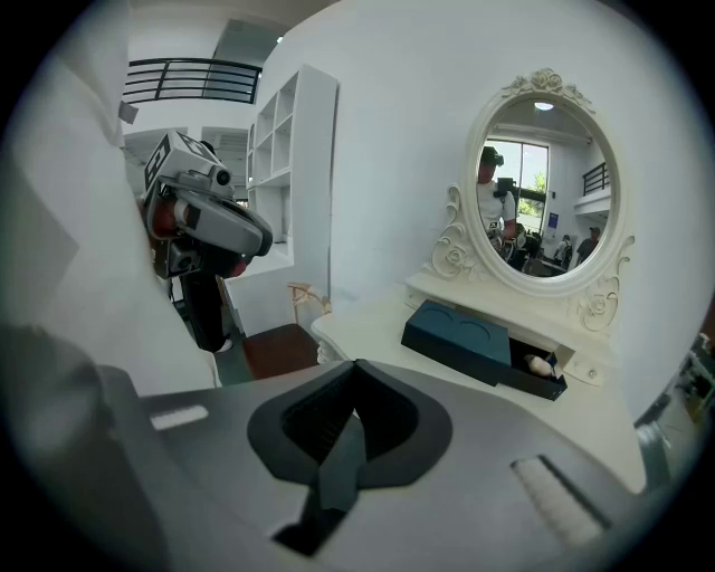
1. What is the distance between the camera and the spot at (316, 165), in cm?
79.7 cm
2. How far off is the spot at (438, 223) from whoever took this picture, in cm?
59.0 cm
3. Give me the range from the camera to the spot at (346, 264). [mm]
1000 mm
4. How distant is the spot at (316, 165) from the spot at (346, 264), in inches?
23.0 in
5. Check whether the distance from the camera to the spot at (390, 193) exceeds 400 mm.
yes
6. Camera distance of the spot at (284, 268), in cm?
88.6 cm
